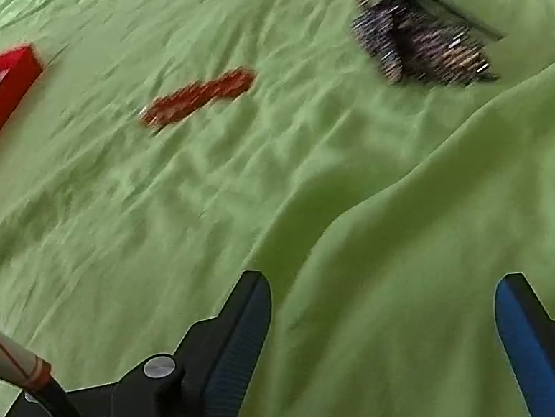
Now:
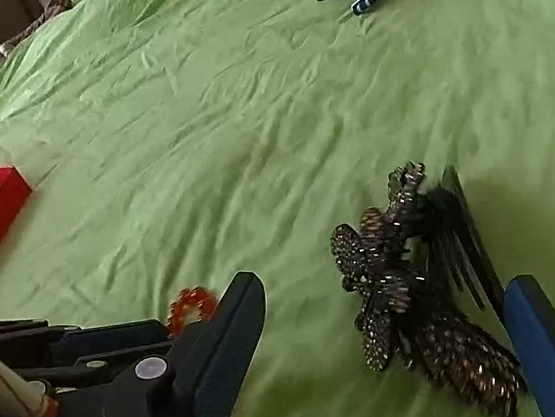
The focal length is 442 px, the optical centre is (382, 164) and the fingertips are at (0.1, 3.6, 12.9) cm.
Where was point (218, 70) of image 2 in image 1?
out of view
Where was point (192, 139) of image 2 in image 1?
out of view
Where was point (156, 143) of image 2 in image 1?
[184, 3]
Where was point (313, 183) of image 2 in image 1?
[330, 5]
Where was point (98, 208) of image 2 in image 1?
[134, 49]
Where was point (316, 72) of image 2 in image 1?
out of view
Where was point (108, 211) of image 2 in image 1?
[145, 48]
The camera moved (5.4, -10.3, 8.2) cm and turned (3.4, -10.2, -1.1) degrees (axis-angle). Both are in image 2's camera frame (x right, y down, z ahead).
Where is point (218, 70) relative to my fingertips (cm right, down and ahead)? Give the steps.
In image 1: out of view, so can't triangulate
Depth by eye ≈ 32.6 cm
Right of the camera ≈ -12.9 cm
Down from the camera ≈ -7.4 cm
Offset = (right, down, depth) − fingertips = (-12.9, -7.4, 32.6) − (0.1, 3.6, 12.9) = (-13.0, -11.0, 19.7) cm
Between the fingers? no
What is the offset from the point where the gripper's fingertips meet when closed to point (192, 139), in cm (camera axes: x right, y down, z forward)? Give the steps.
In image 1: out of view, so can't triangulate
Depth by eye ≈ 27.0 cm
Right of the camera ≈ -12.5 cm
Down from the camera ≈ -1.7 cm
Offset = (right, down, depth) − fingertips = (-12.5, -1.7, 27.0) − (0.1, 3.6, 12.9) = (-12.6, -5.3, 14.1) cm
Between the fingers? no
